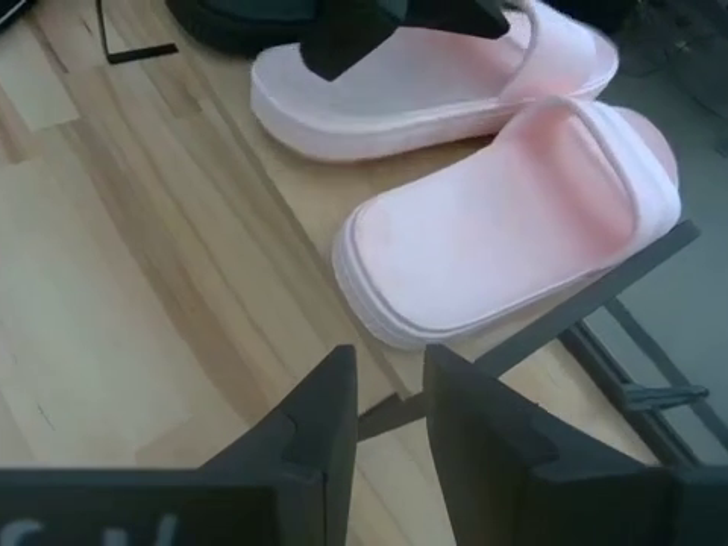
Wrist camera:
> The pink slide at (513, 225): left or right of the hand?
right
